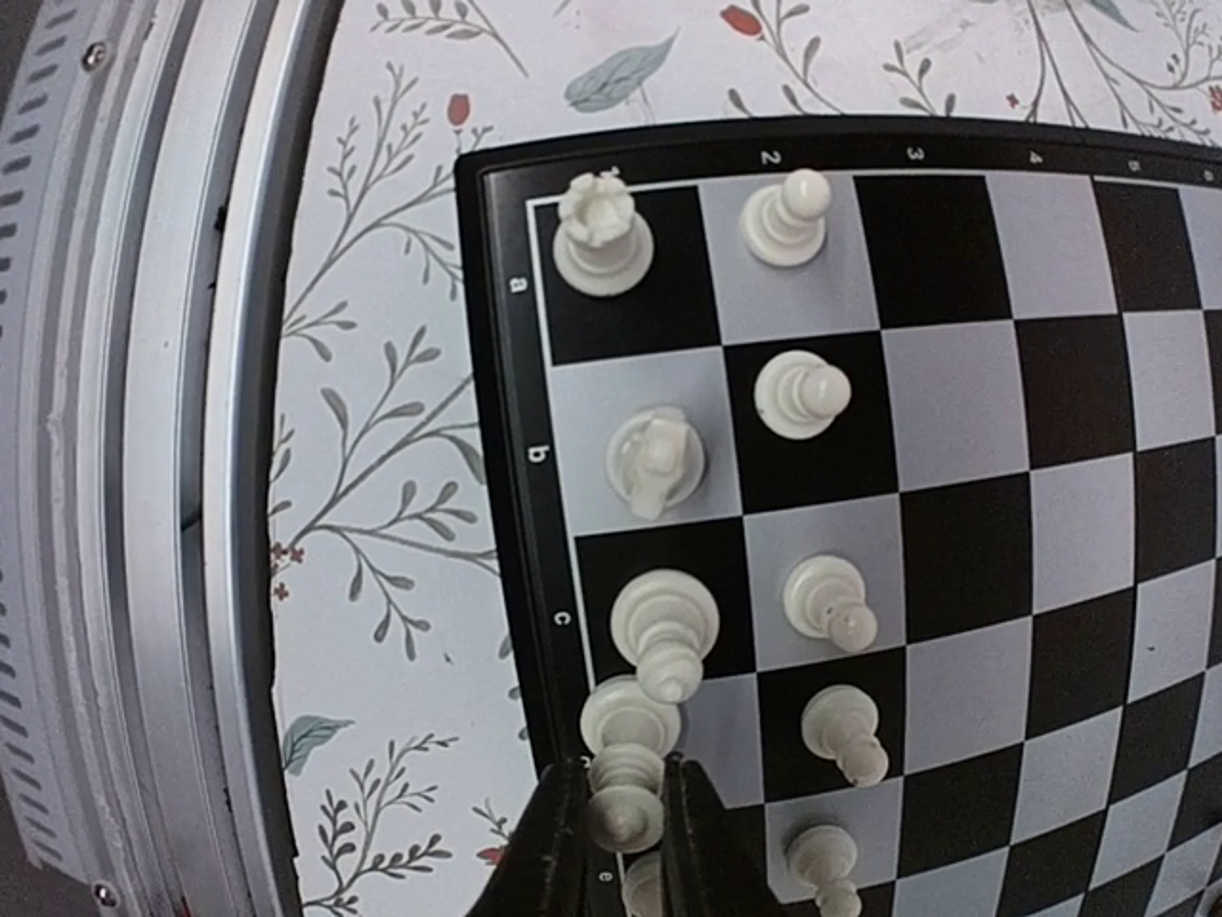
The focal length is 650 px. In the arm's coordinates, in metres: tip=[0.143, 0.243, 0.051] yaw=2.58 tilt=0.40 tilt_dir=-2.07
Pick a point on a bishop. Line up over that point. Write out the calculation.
Bishop: at (665, 621)
Where the gripper would land: (624, 731)
Error right in the picture ≈ 0.008 m
Error up in the picture ≈ 0.023 m
Picture right, in the arm's axes = (cos(yaw), sin(yaw)) = (cos(2.58), sin(2.58)) = (-0.846, 0.533)
Picture up, in the arm's axes = (-sin(yaw), cos(yaw)) = (-0.533, -0.846)
Move = error right × picture right + error up × picture up = 0.008 × (-0.846, 0.533) + 0.023 × (-0.533, -0.846) = (-0.019, -0.015) m
Goal = tip + move = (0.143, 0.243) + (-0.019, -0.015) = (0.124, 0.228) m
Length of the move = √((-0.019)² + (-0.015)²) = 0.024 m
Lined up to begin with (within 0.02 m)? 0.024 ≥ 0.02, so no
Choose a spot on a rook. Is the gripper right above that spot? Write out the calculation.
Rook: at (604, 232)
Where the gripper would land: (624, 731)
Error right in the picture ≈ 0.000 m
Error up in the picture ≈ 0.085 m
Picture right, in the arm's axes = (cos(yaw), sin(yaw)) = (cos(2.58), sin(2.58)) = (-0.846, 0.533)
Picture up, in the arm's axes = (-sin(yaw), cos(yaw)) = (-0.533, -0.846)
Move = error right × picture right + error up × picture up = 0.000 × (-0.846, 0.533) + 0.085 × (-0.533, -0.846) = (-0.045, -0.072) m
Goal = tip + move = (0.143, 0.243) + (-0.045, -0.072) = (0.098, 0.171) m
Length of the move = √((-0.045)² + (-0.072)²) = 0.085 m
Lined up (within 0.02 m)? 0.085 ≥ 0.02, so no
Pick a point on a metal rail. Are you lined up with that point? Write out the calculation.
Metal rail: at (151, 478)
Where the gripper would land: (624, 731)
Error right in the picture ≈ -0.121 m
Error up in the picture ≈ 0.047 m
Picture right, in the arm's axes = (cos(yaw), sin(yaw)) = (cos(2.58), sin(2.58)) = (-0.846, 0.533)
Picture up, in the arm's axes = (-sin(yaw), cos(yaw)) = (-0.533, -0.846)
Move = error right × picture right + error up × picture up = -0.121 × (-0.846, 0.533) + 0.047 × (-0.533, -0.846) = (0.077, -0.104) m
Goal = tip + move = (0.143, 0.243) + (0.077, -0.104) = (0.220, 0.139) m
Length of the move = √(0.077² + (-0.104)²) = 0.129 m
Lined up (within 0.02 m)? 0.129 ≥ 0.02, so no
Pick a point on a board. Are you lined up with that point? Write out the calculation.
Board: at (991, 478)
Where the gripper would land: (624, 731)
Error right in the picture ≈ 0.076 m
Error up in the picture ≈ 0.044 m
Picture right, in the arm's axes = (cos(yaw), sin(yaw)) = (cos(2.58), sin(2.58)) = (-0.846, 0.533)
Picture up, in the arm's axes = (-sin(yaw), cos(yaw)) = (-0.533, -0.846)
Move = error right × picture right + error up × picture up = 0.076 × (-0.846, 0.533) + 0.044 × (-0.533, -0.846) = (-0.088, 0.003) m
Goal = tip + move = (0.143, 0.243) + (-0.088, 0.003) = (0.055, 0.246) m
Length of the move = √((-0.088)² + 0.003²) = 0.088 m
Lined up (within 0.02 m)? 0.088 ≥ 0.02, so no
